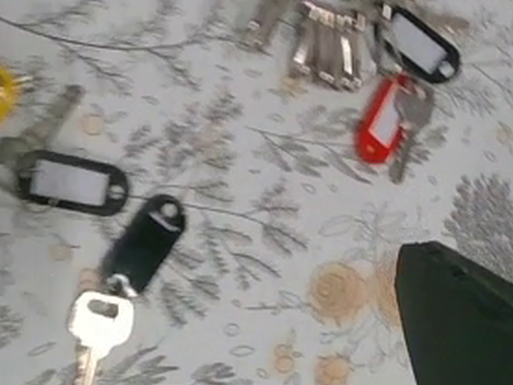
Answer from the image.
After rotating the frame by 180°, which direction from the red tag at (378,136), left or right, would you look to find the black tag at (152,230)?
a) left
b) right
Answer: b) right
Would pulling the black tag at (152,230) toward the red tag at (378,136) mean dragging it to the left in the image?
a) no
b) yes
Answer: a) no
